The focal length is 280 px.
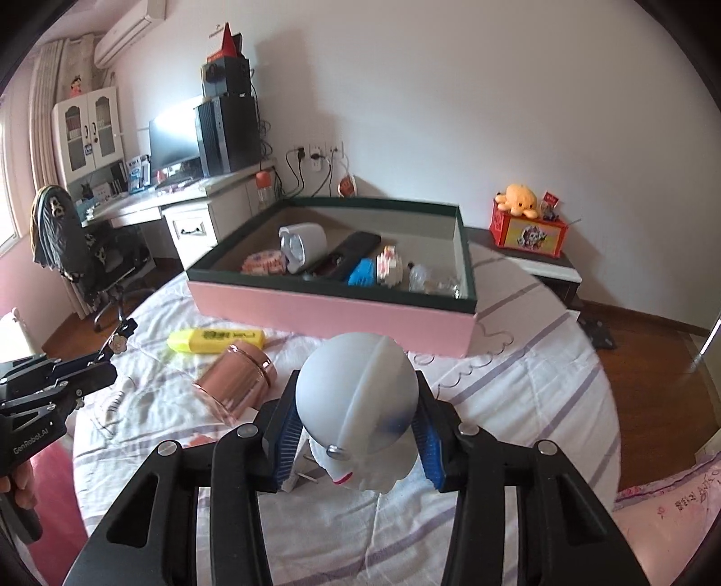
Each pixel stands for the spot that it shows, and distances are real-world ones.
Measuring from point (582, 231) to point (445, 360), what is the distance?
1.468 meters

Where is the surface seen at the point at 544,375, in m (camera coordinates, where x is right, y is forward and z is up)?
(0.161, 0.192, -0.057)

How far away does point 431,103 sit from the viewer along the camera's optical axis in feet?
3.094

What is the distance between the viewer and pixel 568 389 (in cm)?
17.6

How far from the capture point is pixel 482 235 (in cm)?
116.4

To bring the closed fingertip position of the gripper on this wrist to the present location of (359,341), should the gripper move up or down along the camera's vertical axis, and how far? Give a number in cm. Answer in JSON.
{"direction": "up", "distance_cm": 2.6}

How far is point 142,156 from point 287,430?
232.8cm

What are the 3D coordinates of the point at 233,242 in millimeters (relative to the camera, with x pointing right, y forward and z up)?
(-154, 322, 84)

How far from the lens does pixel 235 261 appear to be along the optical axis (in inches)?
12.73

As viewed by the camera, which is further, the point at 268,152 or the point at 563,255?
the point at 268,152

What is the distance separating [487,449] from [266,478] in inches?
2.44

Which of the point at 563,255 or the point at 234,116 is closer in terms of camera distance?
the point at 234,116

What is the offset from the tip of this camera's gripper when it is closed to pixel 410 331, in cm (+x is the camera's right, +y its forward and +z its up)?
(4.3, 8.9, 1.8)

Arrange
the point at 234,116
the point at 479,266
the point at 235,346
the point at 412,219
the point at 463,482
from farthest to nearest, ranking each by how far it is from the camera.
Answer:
the point at 234,116 > the point at 412,219 > the point at 479,266 > the point at 235,346 > the point at 463,482

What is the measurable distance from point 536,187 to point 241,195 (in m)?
1.369

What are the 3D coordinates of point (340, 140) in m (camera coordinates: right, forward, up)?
(-0.070, 1.151, 0.802)

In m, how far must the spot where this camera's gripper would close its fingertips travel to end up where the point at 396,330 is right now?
0.099

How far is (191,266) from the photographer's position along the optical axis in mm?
260

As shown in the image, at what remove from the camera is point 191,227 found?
0.978 meters

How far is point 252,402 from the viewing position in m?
0.178

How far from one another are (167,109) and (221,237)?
122.6cm

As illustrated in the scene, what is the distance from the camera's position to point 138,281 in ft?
5.719

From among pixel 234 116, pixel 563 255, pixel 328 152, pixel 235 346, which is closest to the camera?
pixel 235 346

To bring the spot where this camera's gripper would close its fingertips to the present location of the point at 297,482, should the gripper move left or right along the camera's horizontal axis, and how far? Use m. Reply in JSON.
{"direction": "left", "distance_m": 0.037}

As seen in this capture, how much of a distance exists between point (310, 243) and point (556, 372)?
293 millimetres

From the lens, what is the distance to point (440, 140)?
1.044 m
